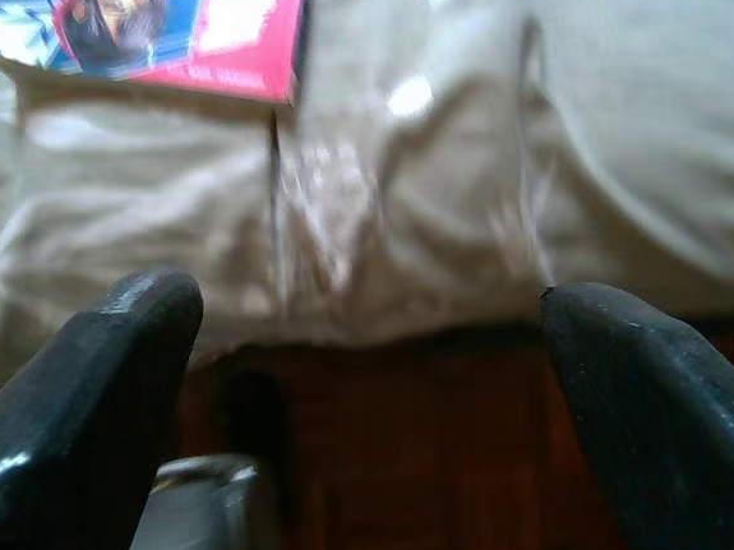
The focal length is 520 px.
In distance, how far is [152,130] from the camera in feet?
0.88

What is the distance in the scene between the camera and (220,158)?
0.27 m

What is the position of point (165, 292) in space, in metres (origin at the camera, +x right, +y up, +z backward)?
(-0.034, -0.003, -0.086)

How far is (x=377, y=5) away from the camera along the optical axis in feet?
0.92

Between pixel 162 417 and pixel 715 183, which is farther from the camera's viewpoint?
pixel 715 183

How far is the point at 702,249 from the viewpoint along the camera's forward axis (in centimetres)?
32.2

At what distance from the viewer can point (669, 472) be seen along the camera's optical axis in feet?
0.22

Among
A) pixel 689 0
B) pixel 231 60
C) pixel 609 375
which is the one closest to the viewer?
pixel 609 375

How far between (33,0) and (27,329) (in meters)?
0.17

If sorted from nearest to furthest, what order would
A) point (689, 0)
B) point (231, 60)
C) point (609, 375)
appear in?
point (609, 375) < point (231, 60) < point (689, 0)

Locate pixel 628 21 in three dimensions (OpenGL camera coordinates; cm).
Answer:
(14.9, 14.5, -29.4)

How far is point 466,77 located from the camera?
10.81 inches

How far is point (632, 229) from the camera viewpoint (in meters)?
0.31

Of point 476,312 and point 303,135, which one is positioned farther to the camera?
point 476,312

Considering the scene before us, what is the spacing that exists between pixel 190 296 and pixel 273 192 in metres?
0.18

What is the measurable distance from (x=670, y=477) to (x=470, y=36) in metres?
0.26

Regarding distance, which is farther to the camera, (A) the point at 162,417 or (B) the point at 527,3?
(B) the point at 527,3

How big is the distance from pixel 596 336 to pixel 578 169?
23.4 cm

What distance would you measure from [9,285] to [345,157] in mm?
192

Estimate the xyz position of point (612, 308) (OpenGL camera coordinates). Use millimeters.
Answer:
(39, -5, -82)

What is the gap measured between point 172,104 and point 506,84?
0.18 m

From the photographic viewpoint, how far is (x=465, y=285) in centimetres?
31.4

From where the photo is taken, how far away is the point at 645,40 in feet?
0.96
